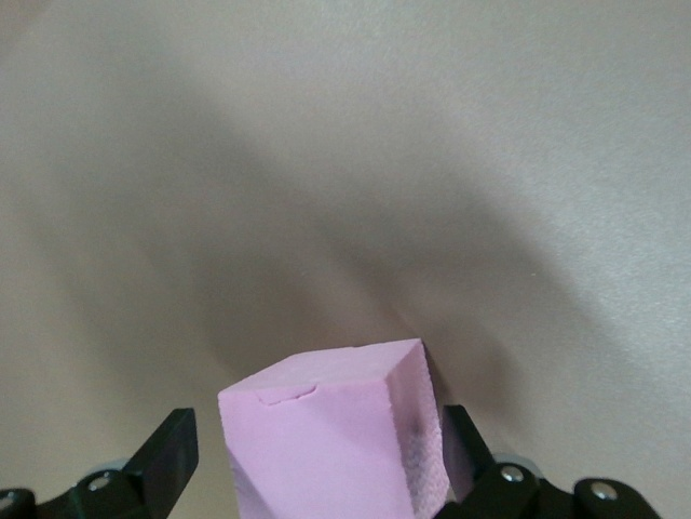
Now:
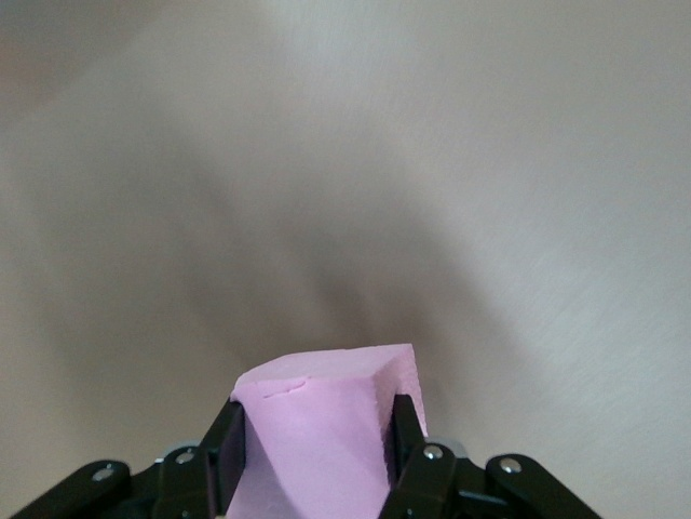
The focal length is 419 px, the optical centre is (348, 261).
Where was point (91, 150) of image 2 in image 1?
[95, 57]
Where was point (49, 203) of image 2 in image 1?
[61, 126]
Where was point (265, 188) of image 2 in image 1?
[290, 52]
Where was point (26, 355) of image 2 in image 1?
[62, 294]
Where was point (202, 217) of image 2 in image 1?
[222, 104]
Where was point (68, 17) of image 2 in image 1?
out of view
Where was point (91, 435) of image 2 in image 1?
[136, 369]
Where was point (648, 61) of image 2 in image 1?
out of view
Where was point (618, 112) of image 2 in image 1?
out of view
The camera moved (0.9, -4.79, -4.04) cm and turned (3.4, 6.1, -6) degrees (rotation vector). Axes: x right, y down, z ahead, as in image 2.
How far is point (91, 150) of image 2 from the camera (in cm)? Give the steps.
Same point in image 1: (95, 57)
Lens distortion: small
Without the rotation = (95, 57) rotated by (-3.4, -6.1, 6) degrees = (62, 46)
Shift in y = 46 - 150 = -104 px
Pixels from centre = 46 - 261 = -215 px
Depth = (focal length · move down - pixels from centre · move ahead) / shift = (419 · (-4.79) - (-215) · (-4.04)) / (-104) = (-2007.01 - 868.6) / (-104) = -2875.61 / (-104) = 27.7 cm
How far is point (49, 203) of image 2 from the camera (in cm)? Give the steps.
Same point in image 1: (61, 126)
Lens distortion: small
Without the rotation = (61, 126) rotated by (-3.4, -6.1, 6) degrees = (13, 110)
Shift in y = 110 - 203 = -93 px
Pixels from centre = 110 - 261 = -151 px
Depth = (focal length · move down - pixels from centre · move ahead) / shift = (419 · (-4.79) - (-151) · (-4.04)) / (-93) = (-2007.01 - 610.04) / (-93) = -2617.05 / (-93) = 28.1 cm
